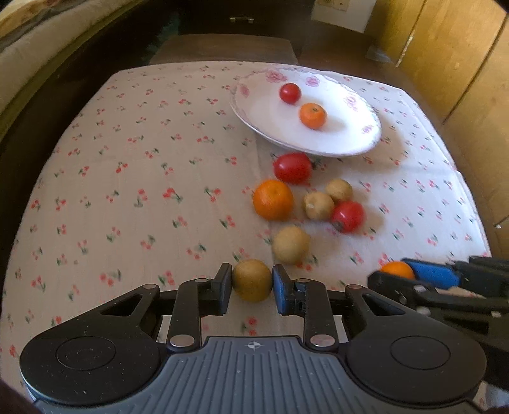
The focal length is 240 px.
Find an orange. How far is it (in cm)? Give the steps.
Pixel: (273, 197)
Endpoints: (252, 199), (293, 200)
Span in pixels = sqrt((293 - 252)^2 + (200 - 199)^2) = 41 px
Physical span: about 3.3 cm
Distance from the camera = focal length * physical span / span in pixels = 240 * 3.3 / 41 = 19.3 cm
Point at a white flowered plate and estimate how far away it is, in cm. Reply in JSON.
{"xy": [352, 128], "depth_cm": 27.1}
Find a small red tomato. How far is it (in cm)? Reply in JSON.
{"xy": [289, 92], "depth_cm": 27.2}
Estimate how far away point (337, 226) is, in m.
0.197
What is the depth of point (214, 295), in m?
0.105
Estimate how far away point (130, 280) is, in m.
0.163
